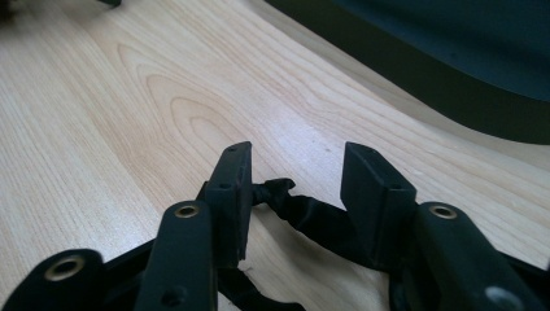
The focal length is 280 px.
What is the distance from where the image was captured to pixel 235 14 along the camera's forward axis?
0.706 ft

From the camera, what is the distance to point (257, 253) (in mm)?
126

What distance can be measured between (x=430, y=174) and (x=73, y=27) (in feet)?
0.897

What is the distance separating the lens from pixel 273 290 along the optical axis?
118 mm

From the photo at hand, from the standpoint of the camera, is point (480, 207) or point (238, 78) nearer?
point (480, 207)

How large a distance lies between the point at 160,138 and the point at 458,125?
0.166 metres

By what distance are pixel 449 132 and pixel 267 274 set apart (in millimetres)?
119

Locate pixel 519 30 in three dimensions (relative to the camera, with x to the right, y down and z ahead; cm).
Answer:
(15.8, -8.0, 18.0)

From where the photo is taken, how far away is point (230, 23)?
0.687 ft

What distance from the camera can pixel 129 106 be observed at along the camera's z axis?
0.175m

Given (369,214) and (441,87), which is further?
(441,87)

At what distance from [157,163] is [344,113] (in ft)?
0.354

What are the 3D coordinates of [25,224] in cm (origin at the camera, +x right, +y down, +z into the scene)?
(-12.5, 3.5, 14.1)

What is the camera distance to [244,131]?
160 millimetres

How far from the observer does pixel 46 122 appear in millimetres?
174

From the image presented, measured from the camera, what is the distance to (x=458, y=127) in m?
0.152

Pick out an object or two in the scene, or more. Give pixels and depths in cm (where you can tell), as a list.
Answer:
- thin black strap (295,206): 11.1 cm
- black oval tray (454,58)

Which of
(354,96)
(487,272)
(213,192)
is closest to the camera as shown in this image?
(487,272)
